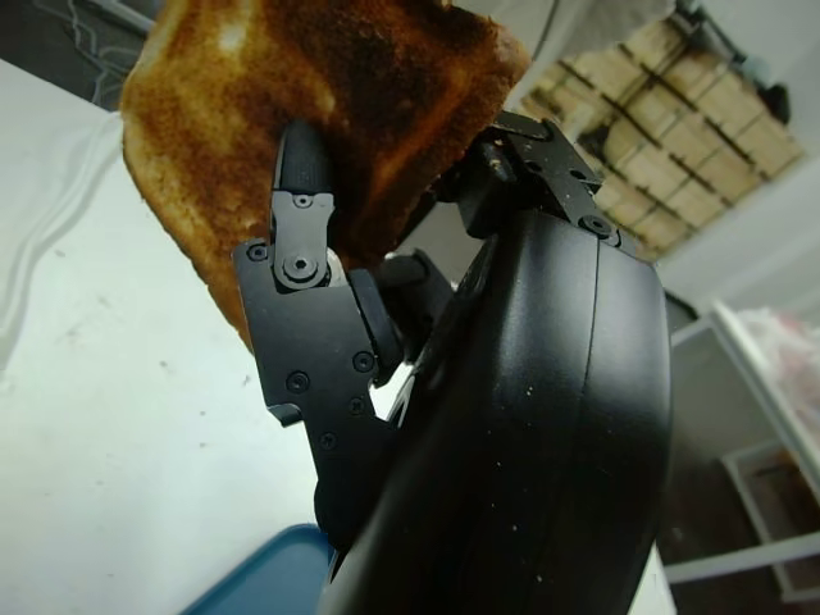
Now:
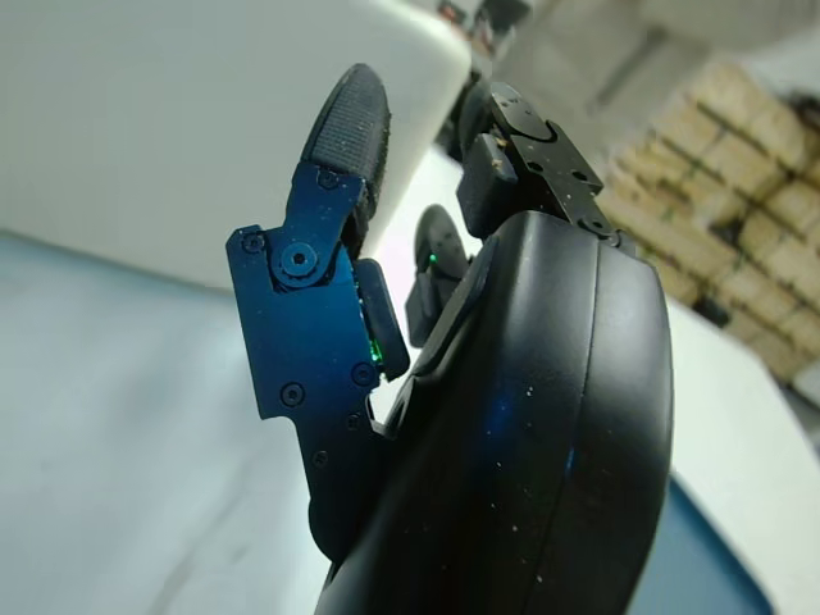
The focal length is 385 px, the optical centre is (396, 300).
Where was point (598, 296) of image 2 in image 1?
on the gripper
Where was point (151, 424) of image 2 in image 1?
out of view
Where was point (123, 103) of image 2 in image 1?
out of view
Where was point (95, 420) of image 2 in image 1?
out of view
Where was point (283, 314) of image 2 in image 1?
moved
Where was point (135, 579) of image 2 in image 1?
out of view
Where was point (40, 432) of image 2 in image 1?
out of view
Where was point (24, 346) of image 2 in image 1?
out of view
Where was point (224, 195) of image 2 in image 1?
out of view
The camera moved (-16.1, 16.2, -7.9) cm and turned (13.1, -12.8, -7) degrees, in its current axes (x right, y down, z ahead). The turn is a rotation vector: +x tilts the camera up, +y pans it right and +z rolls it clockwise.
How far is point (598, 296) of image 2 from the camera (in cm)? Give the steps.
In image 1: it moves with the camera, so can't triangulate
Depth by eye ≈ 6.9 cm
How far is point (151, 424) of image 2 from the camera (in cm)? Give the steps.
In image 1: out of view, so can't triangulate
Depth by eye ≈ 19.4 cm
